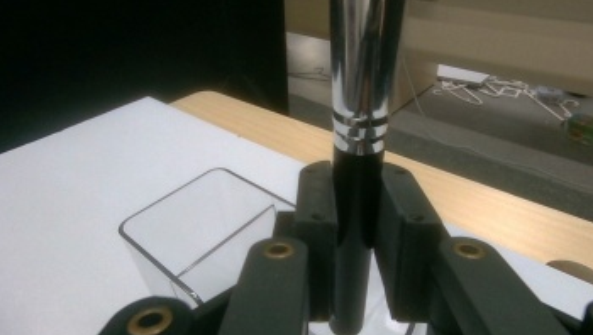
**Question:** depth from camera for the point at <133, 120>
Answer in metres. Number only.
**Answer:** 0.48

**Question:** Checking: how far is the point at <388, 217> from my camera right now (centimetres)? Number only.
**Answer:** 8

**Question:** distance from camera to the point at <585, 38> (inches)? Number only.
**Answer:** 45

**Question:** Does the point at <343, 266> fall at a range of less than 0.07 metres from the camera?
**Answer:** no

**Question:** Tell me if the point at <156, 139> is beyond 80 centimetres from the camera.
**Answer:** no

